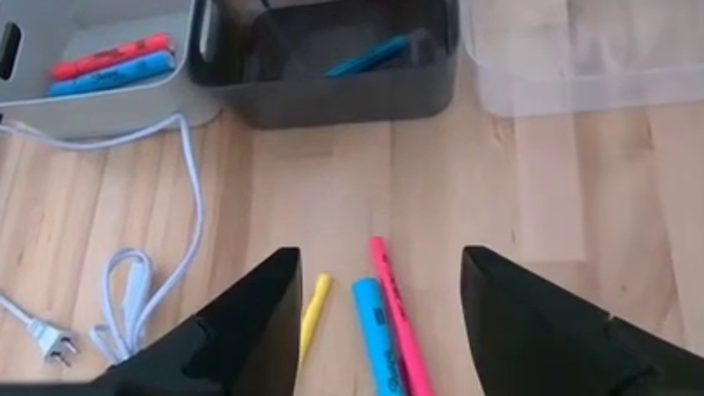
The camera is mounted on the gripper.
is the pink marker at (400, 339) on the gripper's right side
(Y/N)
Y
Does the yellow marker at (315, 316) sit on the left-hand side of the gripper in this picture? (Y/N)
Y
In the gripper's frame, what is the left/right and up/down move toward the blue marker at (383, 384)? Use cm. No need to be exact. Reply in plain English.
In the end effector's frame, pointing the fingers straight at the blue marker at (383, 384) calls for a shift of 2 centimeters right and 19 centimeters down.
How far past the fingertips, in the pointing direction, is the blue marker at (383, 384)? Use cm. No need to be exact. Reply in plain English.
In the gripper's forward direction, the gap from the tips to the blue marker at (383, 384) measures 20 centimeters.
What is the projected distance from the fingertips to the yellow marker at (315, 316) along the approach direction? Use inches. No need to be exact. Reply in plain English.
Measured along the approach axis, the fingertips are short of the yellow marker at (315, 316) by 10 inches.
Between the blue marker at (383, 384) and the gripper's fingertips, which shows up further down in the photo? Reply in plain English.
In the photo, the blue marker at (383, 384) appears further down.
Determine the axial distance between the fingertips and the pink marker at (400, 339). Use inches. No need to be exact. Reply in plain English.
To be level with the pink marker at (400, 339), the gripper must still advance 9 inches.
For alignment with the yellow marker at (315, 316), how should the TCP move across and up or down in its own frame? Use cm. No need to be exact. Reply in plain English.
The alignment correction needed for the yellow marker at (315, 316) in gripper coordinates is 2 centimeters left and 17 centimeters down.
